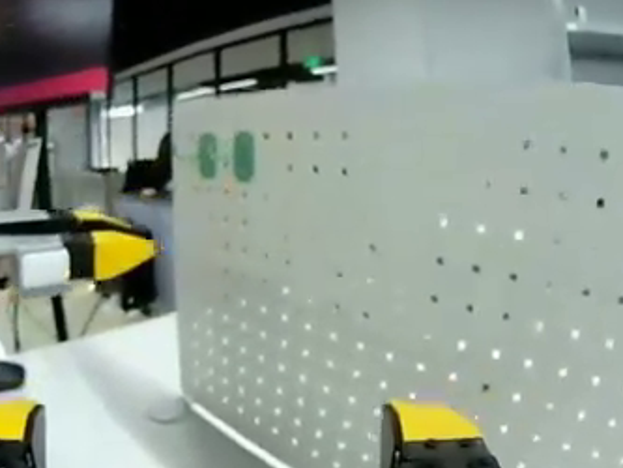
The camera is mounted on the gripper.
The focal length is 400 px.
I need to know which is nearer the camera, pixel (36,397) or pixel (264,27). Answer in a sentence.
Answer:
Checking pixel (36,397) against pixel (264,27), the one with less depth is pixel (36,397).
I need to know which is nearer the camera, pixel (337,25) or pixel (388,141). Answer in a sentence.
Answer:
Checking pixel (337,25) against pixel (388,141), the one with less depth is pixel (388,141).
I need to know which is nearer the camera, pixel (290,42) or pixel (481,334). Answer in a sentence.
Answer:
Checking pixel (290,42) against pixel (481,334), the one with less depth is pixel (481,334).
